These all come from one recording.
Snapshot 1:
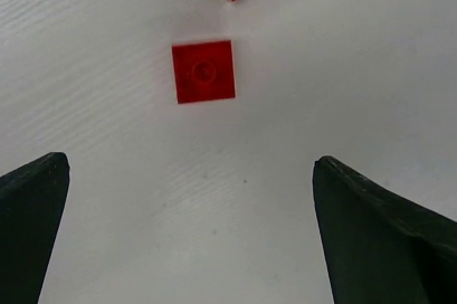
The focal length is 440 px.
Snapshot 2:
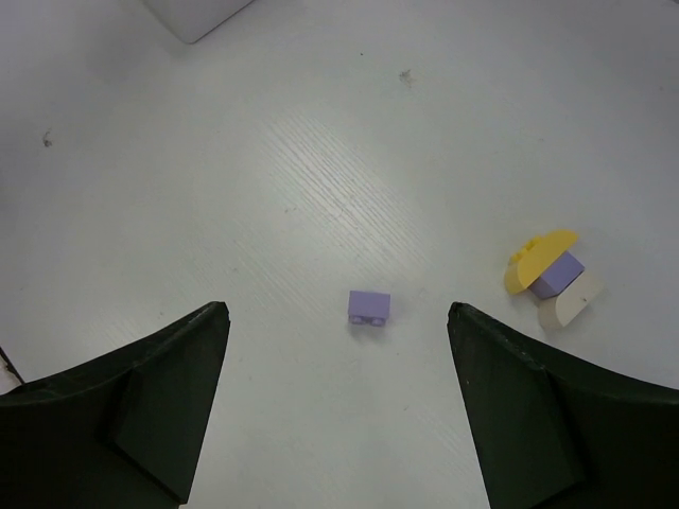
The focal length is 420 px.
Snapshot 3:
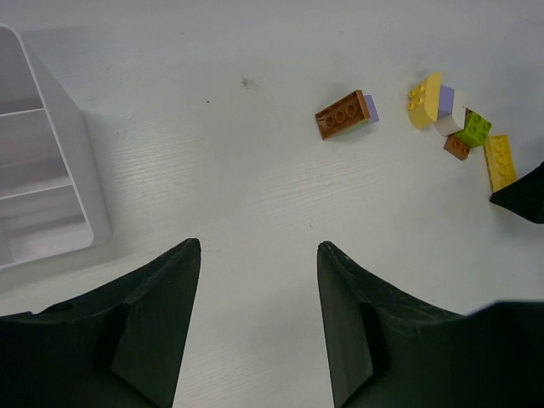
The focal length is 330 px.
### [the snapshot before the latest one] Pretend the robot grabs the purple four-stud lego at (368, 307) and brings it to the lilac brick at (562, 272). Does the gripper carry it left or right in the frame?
Right

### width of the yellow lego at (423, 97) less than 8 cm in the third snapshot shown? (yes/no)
Yes

